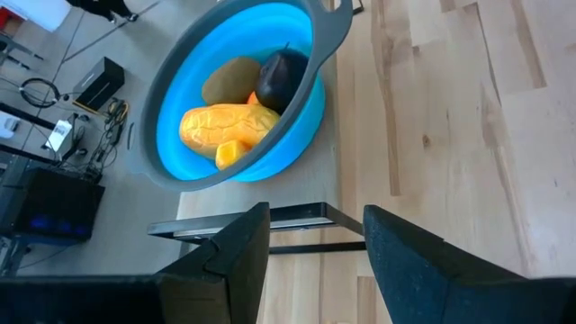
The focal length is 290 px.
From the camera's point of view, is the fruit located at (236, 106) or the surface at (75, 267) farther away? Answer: surface at (75, 267)
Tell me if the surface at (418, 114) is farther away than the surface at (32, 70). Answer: nope
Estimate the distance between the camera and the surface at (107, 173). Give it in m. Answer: 2.52
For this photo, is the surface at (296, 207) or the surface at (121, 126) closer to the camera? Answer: surface at (296, 207)
